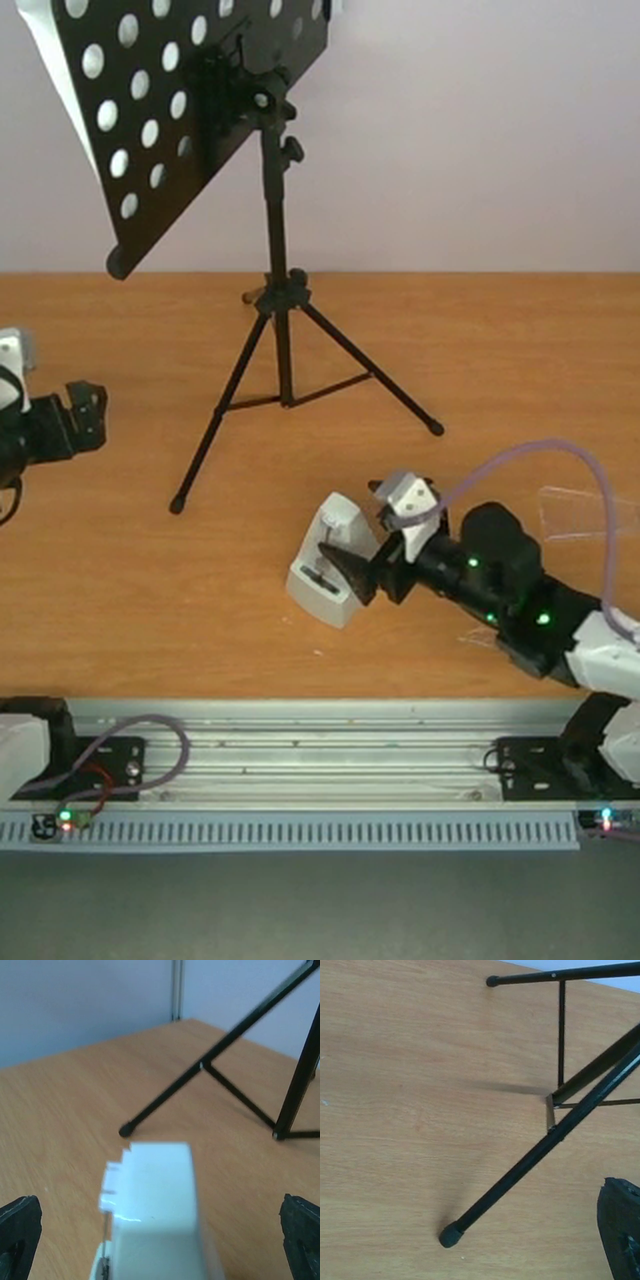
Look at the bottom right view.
quick check: the tripod leg @ [571, 1123] left or right of the tool tip
right

In gripper-forward terms, how far away is the tripod leg @ [571, 1123] from the tips? Use inches. Just the number.
6.6

